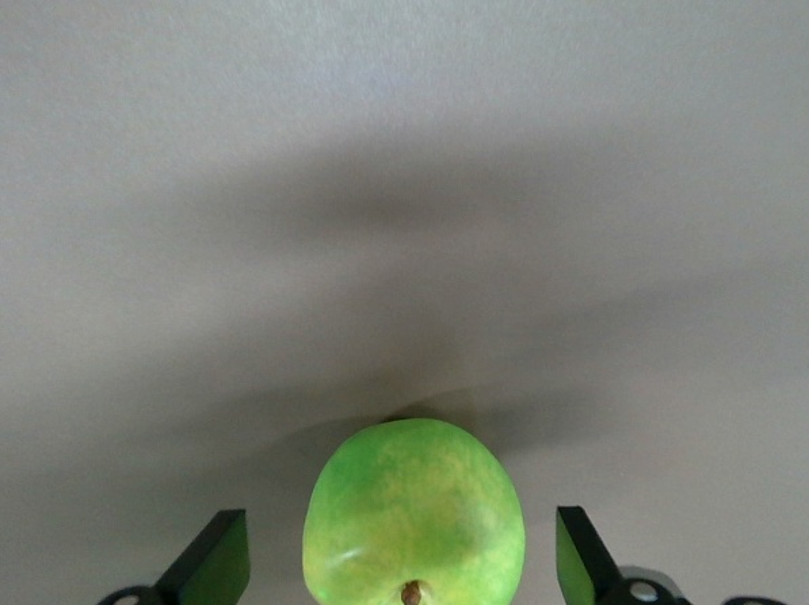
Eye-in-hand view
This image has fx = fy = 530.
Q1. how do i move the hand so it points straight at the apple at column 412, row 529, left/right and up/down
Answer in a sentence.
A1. To line the gripper up with the apple at column 412, row 529, it should move 0.3 cm to the right and 0.7 cm down.

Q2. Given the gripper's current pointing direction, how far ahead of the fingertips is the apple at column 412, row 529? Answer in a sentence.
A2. Only counting the approach direction, the apple at column 412, row 529 is forward of the fingertip plane by 0.5 cm.

